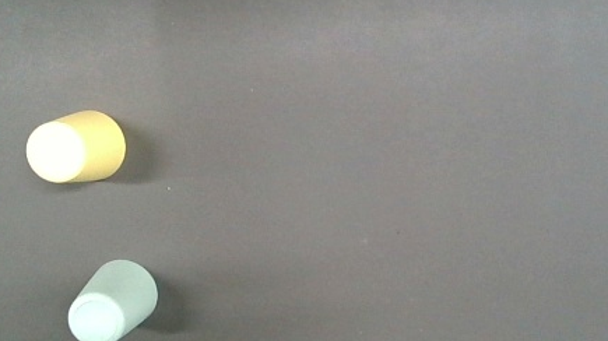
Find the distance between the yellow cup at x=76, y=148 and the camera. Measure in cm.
50.3
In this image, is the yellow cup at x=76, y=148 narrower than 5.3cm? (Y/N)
N
